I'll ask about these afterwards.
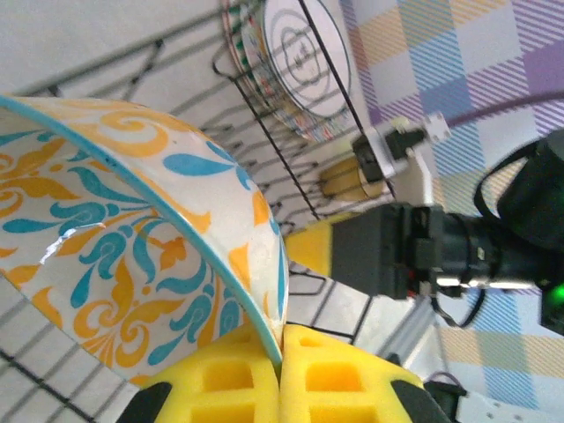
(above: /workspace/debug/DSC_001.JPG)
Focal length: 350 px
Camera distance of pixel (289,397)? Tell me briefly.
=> I'd say 5.8 cm.
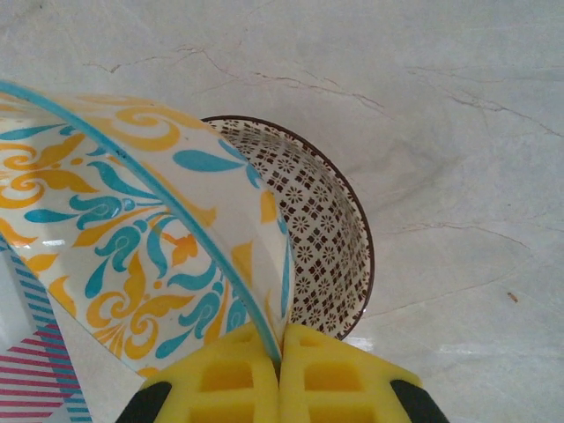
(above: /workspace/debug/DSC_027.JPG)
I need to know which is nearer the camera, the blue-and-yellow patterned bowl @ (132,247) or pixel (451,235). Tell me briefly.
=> The blue-and-yellow patterned bowl @ (132,247) is closer.
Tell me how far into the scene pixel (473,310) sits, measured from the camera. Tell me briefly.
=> Pixel (473,310) sits about 19.1 cm away.
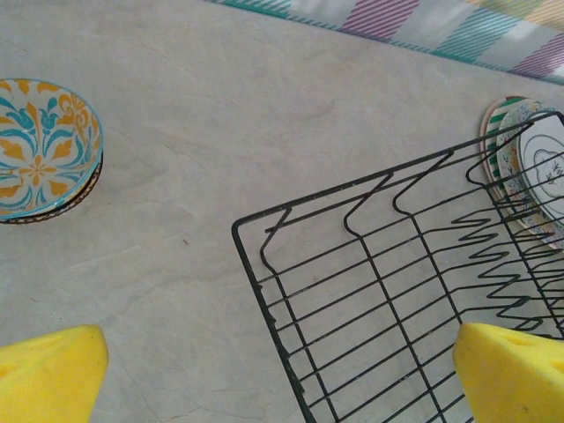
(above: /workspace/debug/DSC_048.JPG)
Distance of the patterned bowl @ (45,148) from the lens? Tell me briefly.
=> I'd say 30.3 cm.
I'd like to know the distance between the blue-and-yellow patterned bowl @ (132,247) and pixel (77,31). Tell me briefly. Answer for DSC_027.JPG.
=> Straight line: 16.9 cm.
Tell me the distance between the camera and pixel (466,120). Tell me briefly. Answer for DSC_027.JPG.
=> The depth is 16.6 cm.
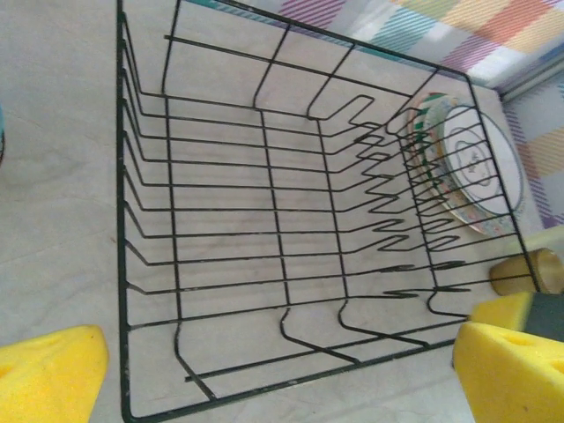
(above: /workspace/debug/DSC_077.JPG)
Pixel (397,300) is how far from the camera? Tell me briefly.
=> Approximately 44.7 cm.
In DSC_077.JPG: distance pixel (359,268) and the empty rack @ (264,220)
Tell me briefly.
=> roughly 13.8 cm
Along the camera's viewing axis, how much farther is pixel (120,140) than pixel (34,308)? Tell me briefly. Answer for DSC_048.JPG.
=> Roughly 6.2 cm farther from the camera.
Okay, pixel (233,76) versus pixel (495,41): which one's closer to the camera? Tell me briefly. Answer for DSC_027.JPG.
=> Pixel (495,41), it seems.
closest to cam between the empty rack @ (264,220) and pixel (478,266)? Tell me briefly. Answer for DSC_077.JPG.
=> The empty rack @ (264,220) is nearer the lens.
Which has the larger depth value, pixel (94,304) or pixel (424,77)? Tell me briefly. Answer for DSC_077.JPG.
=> Pixel (424,77) sits farther back.
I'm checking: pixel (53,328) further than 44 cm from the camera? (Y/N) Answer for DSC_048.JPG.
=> N
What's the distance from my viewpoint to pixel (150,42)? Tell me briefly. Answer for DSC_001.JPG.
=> Somewhere near 36.2 cm.
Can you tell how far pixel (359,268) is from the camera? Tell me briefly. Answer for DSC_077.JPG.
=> 43.6 cm or so.
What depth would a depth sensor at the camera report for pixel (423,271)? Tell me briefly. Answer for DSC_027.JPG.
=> That's 19.4 cm.
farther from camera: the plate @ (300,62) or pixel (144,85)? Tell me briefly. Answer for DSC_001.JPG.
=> Farther: the plate @ (300,62)
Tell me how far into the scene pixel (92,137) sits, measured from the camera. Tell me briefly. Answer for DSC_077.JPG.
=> Maybe 33.8 cm.
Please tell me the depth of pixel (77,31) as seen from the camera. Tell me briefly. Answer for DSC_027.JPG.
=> Its depth is about 22.1 cm.
